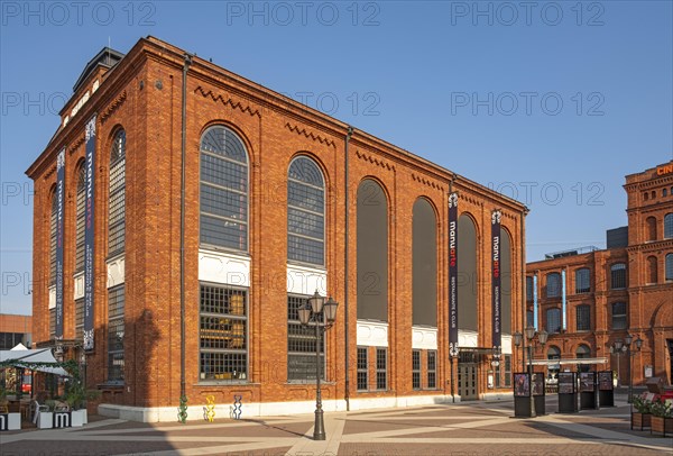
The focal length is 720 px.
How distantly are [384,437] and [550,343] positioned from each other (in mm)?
60051

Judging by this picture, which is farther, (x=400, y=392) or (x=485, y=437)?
(x=400, y=392)

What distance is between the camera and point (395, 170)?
41.1m

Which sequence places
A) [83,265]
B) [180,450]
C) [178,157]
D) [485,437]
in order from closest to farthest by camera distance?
1. [180,450]
2. [485,437]
3. [178,157]
4. [83,265]

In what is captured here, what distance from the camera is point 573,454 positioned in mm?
17359

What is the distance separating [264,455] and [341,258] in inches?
765

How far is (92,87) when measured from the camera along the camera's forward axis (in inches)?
1459

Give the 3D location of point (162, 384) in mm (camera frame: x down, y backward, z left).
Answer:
(5798, -26812, 6463)

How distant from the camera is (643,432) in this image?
2248cm

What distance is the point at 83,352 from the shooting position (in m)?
33.2

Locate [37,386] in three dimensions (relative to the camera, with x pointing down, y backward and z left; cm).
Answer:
(910, -4147, 1713)

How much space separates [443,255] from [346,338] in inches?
438

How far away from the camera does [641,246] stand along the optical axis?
226ft

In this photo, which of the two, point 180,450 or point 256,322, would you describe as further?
point 256,322

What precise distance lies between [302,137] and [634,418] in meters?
19.3

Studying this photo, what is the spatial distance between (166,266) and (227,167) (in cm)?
570

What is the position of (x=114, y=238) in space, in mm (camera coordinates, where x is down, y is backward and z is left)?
(461, -31281, 9576)

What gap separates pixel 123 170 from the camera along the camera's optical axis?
1215 inches

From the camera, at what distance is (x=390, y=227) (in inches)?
1587

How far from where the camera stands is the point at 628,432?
22578 mm

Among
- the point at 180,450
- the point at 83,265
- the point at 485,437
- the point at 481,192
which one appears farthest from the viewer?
the point at 481,192

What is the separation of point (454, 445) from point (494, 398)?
2971 centimetres

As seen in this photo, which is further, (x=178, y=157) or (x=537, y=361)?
(x=537, y=361)
